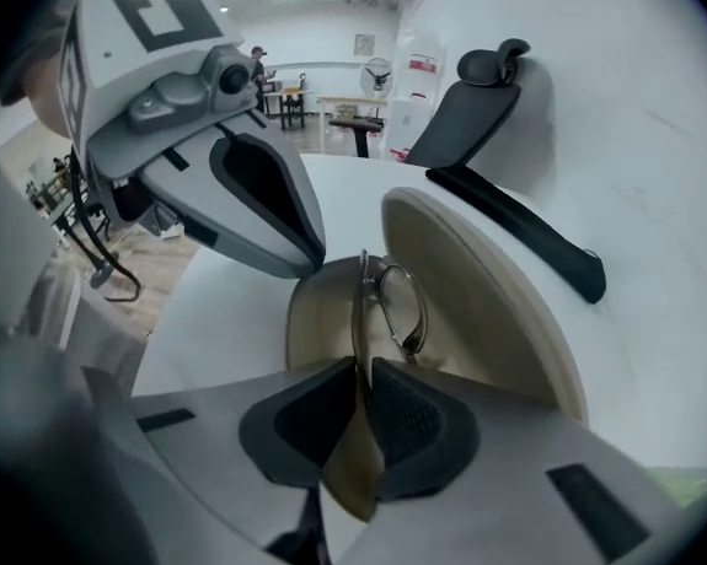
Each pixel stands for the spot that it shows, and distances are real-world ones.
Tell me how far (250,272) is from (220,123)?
0.12 meters

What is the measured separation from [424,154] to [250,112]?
2.436ft

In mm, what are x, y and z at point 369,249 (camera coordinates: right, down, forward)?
(16, -33, 183)

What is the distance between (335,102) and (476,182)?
229.6 cm

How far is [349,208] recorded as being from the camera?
0.729 ft

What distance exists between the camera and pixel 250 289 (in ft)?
0.48

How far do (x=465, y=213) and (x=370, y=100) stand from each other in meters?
2.23

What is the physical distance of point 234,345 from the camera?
0.12 meters

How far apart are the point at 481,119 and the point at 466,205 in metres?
0.32

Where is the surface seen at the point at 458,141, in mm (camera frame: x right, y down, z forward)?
(295, -403, 401)

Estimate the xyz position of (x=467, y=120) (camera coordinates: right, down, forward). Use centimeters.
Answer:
(32.2, -46.3, 36.4)

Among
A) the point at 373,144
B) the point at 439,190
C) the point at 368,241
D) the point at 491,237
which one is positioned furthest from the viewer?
the point at 373,144

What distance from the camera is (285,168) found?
0.11 m

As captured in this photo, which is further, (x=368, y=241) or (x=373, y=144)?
(x=373, y=144)

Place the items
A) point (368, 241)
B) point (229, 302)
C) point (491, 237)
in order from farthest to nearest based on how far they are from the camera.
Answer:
point (491, 237)
point (368, 241)
point (229, 302)

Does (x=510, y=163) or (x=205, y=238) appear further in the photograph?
(x=510, y=163)

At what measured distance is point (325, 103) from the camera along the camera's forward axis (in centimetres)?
161.5

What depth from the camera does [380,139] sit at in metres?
1.39

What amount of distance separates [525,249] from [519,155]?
0.39 meters

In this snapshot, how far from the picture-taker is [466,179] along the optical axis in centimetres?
28.2

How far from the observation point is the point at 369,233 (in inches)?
7.79

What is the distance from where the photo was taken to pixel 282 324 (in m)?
0.13

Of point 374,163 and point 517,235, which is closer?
point 517,235
